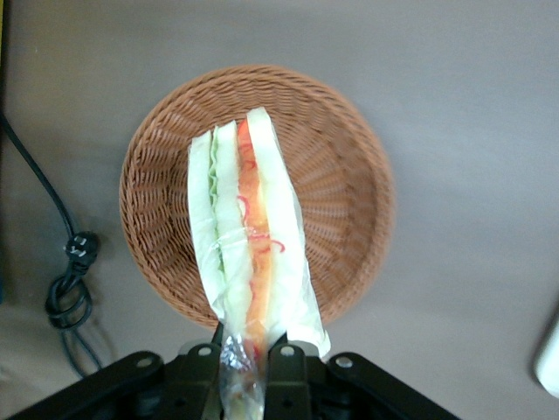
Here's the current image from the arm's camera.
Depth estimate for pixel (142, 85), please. ~39.4 centimeters
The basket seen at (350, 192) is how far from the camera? ~38.2 centimeters
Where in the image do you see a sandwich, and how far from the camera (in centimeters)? (249, 235), 13.3 centimeters
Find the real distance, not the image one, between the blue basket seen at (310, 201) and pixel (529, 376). not visible
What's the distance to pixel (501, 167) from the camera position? ~37.5 centimeters
